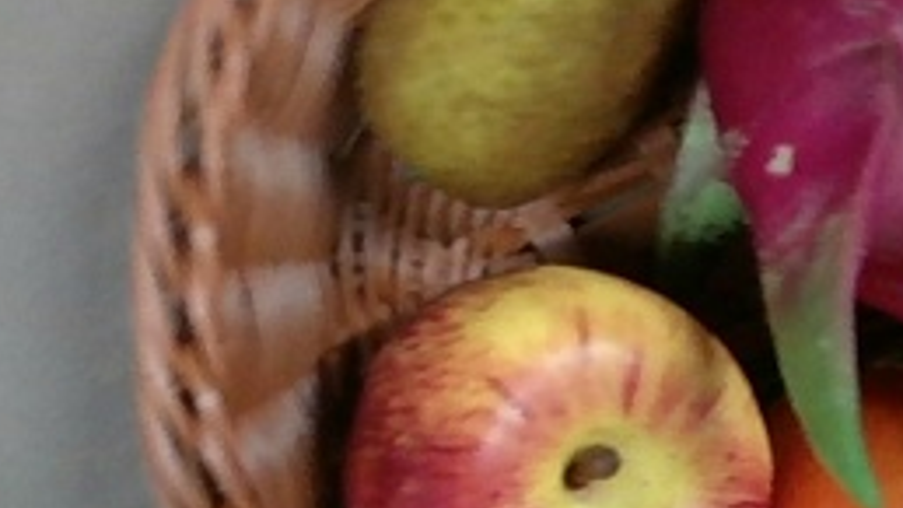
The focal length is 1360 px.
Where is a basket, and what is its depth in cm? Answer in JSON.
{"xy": [285, 243], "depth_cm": 25.3}
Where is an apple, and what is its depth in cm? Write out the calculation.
Position in the image: (554, 453)
Edge pixels: (344, 483), (768, 483)
Span in the image = 768 - 344 = 424 px
Actual span: about 7.0 cm
Distance = focal length * actual span / span in the image = 1360 * 7.0 / 424 = 22.5 cm
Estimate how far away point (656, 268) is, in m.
0.271
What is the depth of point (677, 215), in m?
0.264
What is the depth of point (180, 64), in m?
0.229
